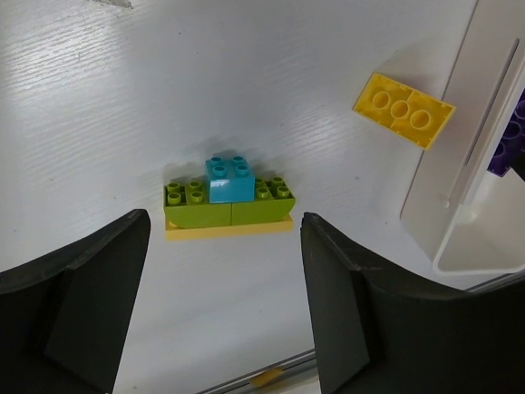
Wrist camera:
Suppose the lime green brick near (193, 211) is moved to where the yellow brick near (407, 112) now sits. Which way does it go in the image, left or right?
A) right
B) left
Answer:
A) right
If the robot pushed the yellow brick near (407, 112) sideways toward the lime green brick near (193, 211), would it push to the right or left, as seen by the camera?
A) left
B) right
Answer:
A) left
